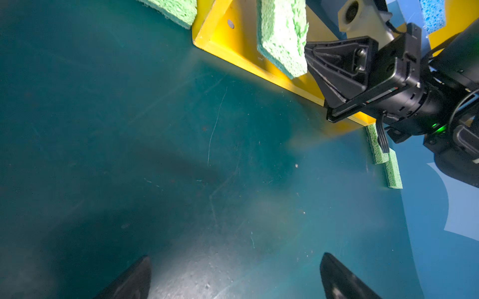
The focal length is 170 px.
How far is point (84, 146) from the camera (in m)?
0.105
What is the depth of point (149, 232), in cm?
11.8
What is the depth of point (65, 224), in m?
0.094
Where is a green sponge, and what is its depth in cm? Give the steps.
Position in the image: (381, 158)
Opposite edges: (372, 124), (382, 163)
Size in pixels = sqrt((382 - 372)^2 + (163 - 124)^2) = 40 px
Physical size: about 10.0 cm
Distance = focal length * physical size / size in pixels = 170 * 10.0 / 40 = 42.5 cm
